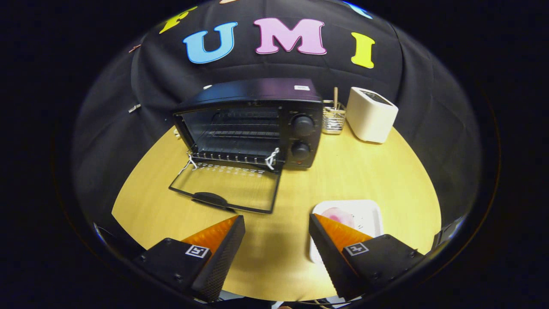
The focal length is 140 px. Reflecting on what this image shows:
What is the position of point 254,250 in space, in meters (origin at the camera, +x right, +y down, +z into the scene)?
(-0.043, 0.188, 0.202)

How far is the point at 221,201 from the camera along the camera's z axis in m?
0.244

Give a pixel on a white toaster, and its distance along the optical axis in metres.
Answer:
(371, 114), 0.330 metres

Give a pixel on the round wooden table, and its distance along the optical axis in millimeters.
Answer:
(355, 171), 320 millimeters

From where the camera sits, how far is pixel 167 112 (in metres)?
0.646

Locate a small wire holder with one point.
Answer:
(333,118)

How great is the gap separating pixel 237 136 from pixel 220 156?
0.120m

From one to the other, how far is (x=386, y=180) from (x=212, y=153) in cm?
45.2

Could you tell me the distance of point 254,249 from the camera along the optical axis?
0.670 ft

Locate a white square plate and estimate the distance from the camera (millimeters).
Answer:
[364,214], 230 millimeters

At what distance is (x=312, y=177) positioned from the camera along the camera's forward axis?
0.319 m

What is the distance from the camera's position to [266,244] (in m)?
0.212

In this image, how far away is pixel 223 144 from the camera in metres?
0.394

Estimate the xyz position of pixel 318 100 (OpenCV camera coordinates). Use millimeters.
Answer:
(65, -110, 201)

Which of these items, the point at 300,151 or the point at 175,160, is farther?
the point at 175,160

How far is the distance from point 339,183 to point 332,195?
4.4 cm

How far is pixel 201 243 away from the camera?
77 millimetres

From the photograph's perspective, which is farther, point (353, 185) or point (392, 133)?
point (392, 133)

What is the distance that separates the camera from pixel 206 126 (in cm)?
39.1

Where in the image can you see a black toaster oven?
(253, 122)

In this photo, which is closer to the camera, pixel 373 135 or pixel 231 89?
pixel 231 89

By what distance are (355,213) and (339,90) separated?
71.3cm
